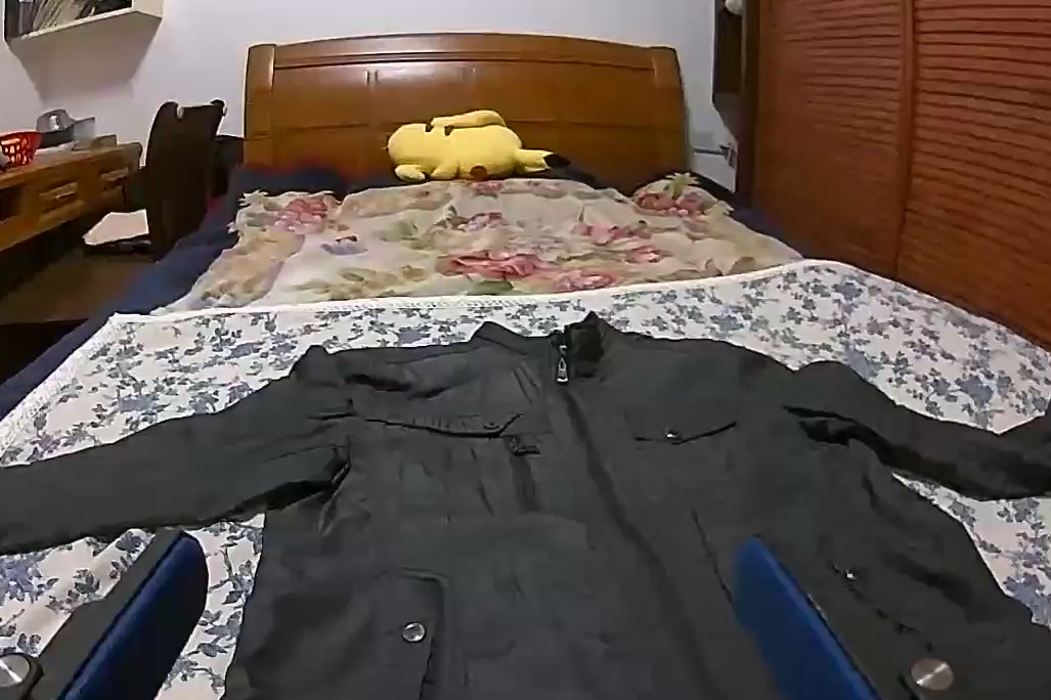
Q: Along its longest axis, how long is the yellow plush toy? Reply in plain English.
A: 1.3 feet or so.
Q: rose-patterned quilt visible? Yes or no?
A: yes
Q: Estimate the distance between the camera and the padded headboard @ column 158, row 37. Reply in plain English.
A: This photo doesn't show any padded headboard.
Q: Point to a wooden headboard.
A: column 462, row 83
